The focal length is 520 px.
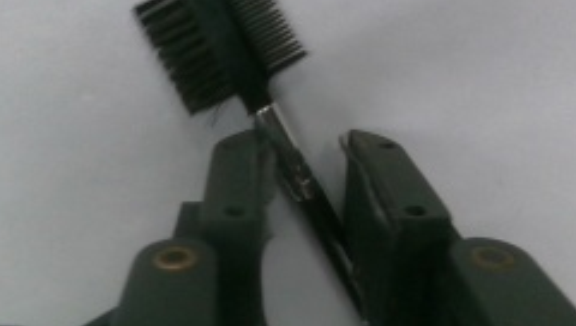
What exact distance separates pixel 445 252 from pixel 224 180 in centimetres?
3.2

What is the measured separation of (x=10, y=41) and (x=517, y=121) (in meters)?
0.100

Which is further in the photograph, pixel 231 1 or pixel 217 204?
pixel 231 1

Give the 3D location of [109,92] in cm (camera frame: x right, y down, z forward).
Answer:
(-3.5, -1.4, 9.8)

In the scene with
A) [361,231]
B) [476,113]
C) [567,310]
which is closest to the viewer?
[567,310]

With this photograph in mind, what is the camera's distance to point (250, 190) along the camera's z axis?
7.4cm

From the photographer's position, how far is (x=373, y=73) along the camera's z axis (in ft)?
0.335

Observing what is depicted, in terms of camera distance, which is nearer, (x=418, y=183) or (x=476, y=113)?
(x=418, y=183)

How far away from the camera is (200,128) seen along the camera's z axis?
0.334 feet

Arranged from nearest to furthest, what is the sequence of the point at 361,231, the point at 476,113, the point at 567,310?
the point at 567,310
the point at 361,231
the point at 476,113

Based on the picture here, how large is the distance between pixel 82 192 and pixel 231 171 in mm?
42

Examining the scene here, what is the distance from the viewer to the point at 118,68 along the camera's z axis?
0.319 feet

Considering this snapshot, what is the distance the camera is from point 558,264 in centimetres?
11.7

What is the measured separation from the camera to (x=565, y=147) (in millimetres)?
110

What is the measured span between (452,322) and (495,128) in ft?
0.167

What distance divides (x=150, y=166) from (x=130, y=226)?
1.4 centimetres

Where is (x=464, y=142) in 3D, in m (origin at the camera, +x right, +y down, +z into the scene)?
(0.035, -0.004, 0.108)

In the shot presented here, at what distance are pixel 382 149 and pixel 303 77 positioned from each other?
25mm

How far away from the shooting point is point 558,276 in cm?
11.8

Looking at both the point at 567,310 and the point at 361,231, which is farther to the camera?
the point at 361,231

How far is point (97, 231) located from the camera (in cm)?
10.6

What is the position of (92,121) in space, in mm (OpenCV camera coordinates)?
(-38, -8, 100)

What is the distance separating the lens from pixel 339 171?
10.2cm
